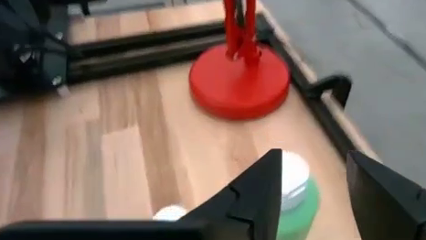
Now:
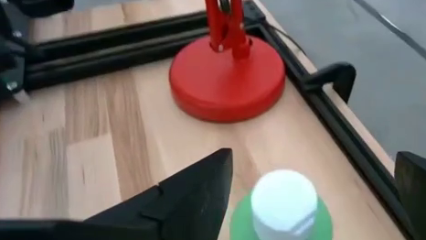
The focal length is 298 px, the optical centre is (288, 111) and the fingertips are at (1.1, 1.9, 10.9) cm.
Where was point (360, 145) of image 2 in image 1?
[350, 145]
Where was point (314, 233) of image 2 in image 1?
[305, 200]
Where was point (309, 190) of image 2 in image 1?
[303, 167]
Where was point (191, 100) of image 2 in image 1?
[207, 100]
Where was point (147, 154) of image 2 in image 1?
[169, 145]
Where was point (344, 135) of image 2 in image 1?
[337, 137]
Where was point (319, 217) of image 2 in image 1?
[309, 190]
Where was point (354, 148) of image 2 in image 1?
[344, 148]
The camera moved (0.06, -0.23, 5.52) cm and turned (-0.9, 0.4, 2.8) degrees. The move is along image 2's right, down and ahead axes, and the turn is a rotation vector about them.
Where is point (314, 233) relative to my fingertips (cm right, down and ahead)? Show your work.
Same point in image 1: (305, 200)
Lens distortion: small
Without the rotation = (305, 200) rotated by (0.9, -0.4, -2.8) degrees = (307, 194)
Disparity in y = 194 - 233 = -39 px
Pixels from centre = 194 - 111 = 83 px
Depth = (focal length * move down - pixels from centre * move ahead) / disparity = (298 * (-0.23) - 83 * 5.52) / (-39) = (-68.54 - 458.16) / (-39) = -526.7 / (-39) = 13.5 cm
Right of the camera = (x - centre x) * depth / focal length = (314 - 288) * 13.5 / 298 = 1.2 cm
Down from the camera = (y - centre y) * depth / focal length = (233 - 111) * 13.5 / 298 = 5.5 cm
From the fingertips = (right, down, depth) - fingertips = (1.2, 5.5, 13.5) - (1.1, 1.9, 10.9) = (0.1, 3.6, 2.6) cm
Would the fingertips close on that exact spot? no
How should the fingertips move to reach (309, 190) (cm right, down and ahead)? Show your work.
Same point in image 1: (303, 167)
Lens distortion: small
Without the rotation = (303, 167) rotated by (0.9, -0.4, -2.8) degrees = (303, 161)
Disparity in y = 161 - 190 = -29 px
Pixels from centre = 161 - 111 = 50 px
Depth = (focal length * move down - pixels from centre * move ahead) / disparity = (298 * (-0.23) - 50 * 5.52) / (-29) = (-68.54 - 276) / (-29) = -344.54 / (-29) = 11.9 cm
Right of the camera = (x - centre x) * depth / focal length = (309 - 288) * 11.9 / 298 = 0.8 cm
Down from the camera = (y - centre y) * depth / focal length = (190 - 111) * 11.9 / 298 = 3.2 cm
From the fingertips = (right, down, depth) - fingertips = (0.8, 3.2, 11.9) - (1.1, 1.9, 10.9) = (-0.3, 1.3, 1.0) cm
Would the fingertips close on that exact spot? maybe
